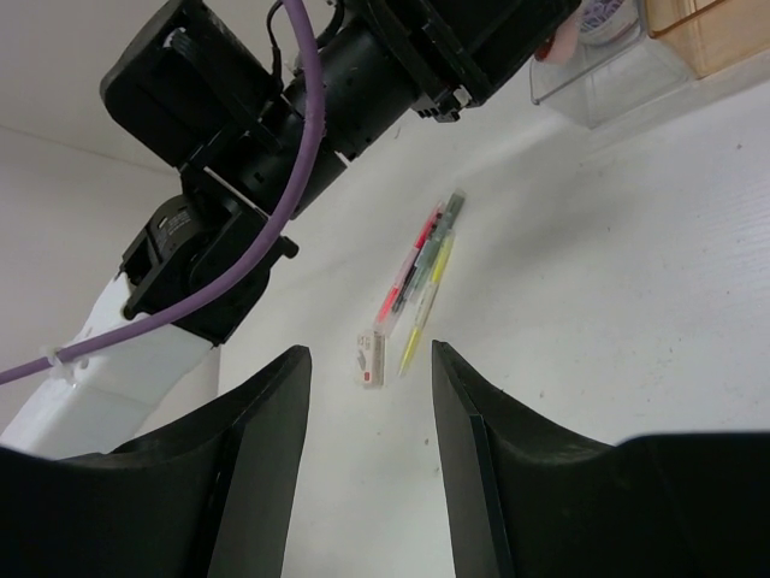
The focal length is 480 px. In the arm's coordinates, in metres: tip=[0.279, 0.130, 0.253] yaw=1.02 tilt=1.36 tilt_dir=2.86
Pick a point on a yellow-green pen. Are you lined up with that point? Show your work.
Yellow-green pen: at (424, 312)
Where the gripper would land if it went straight down: (677, 406)
Offset right in the picture ≈ -0.205 m
Offset up in the picture ≈ 0.111 m
Picture right, in the arm's axes = (cos(yaw), sin(yaw)) = (cos(1.02), sin(1.02)) = (0.523, 0.852)
Picture up, in the arm's axes = (-sin(yaw), cos(yaw)) = (-0.852, 0.523)
Move = offset right × picture right + offset up × picture up = -0.205 × (0.523, 0.852) + 0.111 × (-0.852, 0.523) = (-0.202, -0.117) m
Goal = tip + move = (0.279, 0.130) + (-0.202, -0.117) = (0.077, 0.013) m
Length of the move = √((-0.202)² + (-0.117)²) = 0.233 m
Lined up (within 0.02 m)? 0.233 ≥ 0.02, so no
